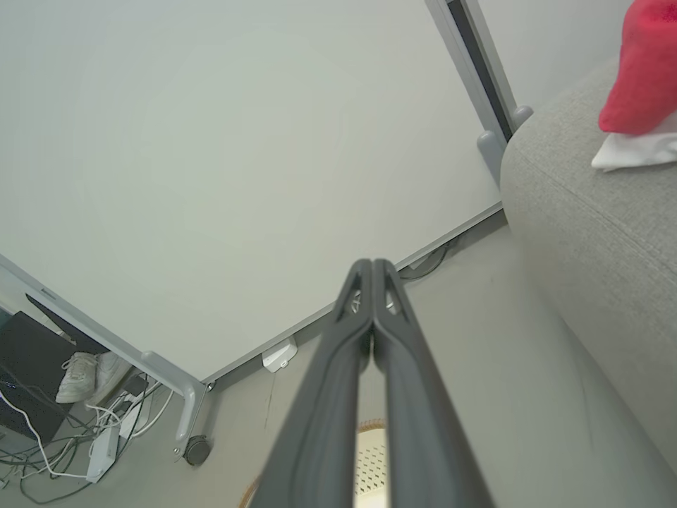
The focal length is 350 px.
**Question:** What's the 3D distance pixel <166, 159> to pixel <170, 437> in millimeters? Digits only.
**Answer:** 808

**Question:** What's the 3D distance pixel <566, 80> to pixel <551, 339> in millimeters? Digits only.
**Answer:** 487

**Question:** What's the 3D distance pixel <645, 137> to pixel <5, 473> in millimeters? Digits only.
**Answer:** 2327

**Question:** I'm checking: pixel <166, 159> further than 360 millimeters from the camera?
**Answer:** Yes.

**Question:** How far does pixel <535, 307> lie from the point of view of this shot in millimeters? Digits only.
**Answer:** 592

